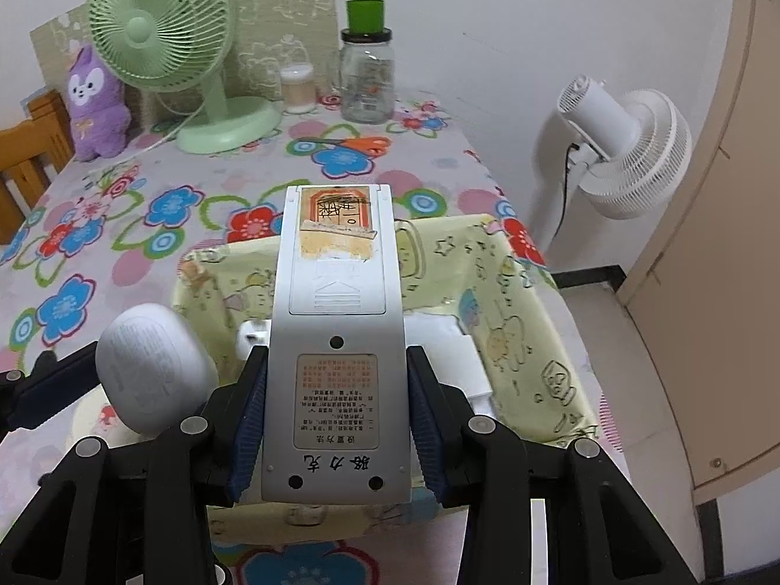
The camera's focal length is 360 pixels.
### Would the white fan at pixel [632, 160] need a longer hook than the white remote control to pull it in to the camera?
Yes

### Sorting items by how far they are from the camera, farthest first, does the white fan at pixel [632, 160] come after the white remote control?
No

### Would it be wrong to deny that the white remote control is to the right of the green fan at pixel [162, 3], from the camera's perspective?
Yes

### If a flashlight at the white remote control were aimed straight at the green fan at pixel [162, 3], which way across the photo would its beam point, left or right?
Left

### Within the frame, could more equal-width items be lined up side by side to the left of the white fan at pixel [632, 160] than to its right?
Yes

